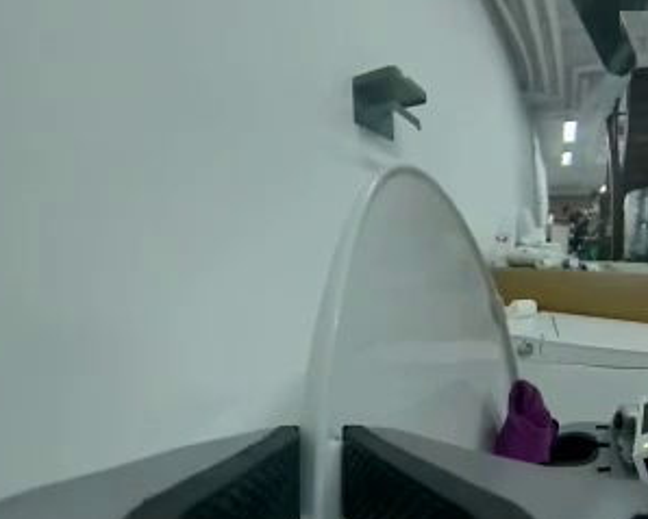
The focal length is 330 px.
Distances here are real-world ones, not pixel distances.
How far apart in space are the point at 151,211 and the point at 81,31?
20.8 cm

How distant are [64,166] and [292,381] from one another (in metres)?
0.412

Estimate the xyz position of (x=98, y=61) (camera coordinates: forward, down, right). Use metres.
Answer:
(0.270, -0.206, -0.230)

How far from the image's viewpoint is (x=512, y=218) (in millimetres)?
2127

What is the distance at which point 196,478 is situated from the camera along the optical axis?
2.83 inches

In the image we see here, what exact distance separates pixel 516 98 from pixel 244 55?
3267mm

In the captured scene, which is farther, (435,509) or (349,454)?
(349,454)

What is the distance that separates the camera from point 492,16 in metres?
2.087

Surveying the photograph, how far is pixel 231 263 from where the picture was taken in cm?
40.9

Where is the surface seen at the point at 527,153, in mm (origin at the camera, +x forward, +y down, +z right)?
(3160, -1161, 2192)

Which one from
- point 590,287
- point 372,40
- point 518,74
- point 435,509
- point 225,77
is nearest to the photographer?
point 435,509

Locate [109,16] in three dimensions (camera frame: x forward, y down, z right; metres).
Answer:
(0.271, -0.266, -0.229)

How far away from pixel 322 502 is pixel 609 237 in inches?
220.09

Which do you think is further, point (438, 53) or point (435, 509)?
point (438, 53)

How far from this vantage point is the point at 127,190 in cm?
30.6

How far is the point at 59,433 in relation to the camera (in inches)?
9.51

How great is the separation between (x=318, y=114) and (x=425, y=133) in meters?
0.486

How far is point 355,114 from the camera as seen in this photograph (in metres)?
0.624

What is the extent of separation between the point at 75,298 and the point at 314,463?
0.288m

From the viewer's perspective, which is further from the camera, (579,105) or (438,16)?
(579,105)

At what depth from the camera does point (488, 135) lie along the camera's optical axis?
156.8 centimetres

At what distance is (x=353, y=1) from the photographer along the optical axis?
2.056 feet

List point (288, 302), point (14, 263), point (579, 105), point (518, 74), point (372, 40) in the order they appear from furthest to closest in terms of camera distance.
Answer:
1. point (579, 105)
2. point (518, 74)
3. point (372, 40)
4. point (288, 302)
5. point (14, 263)
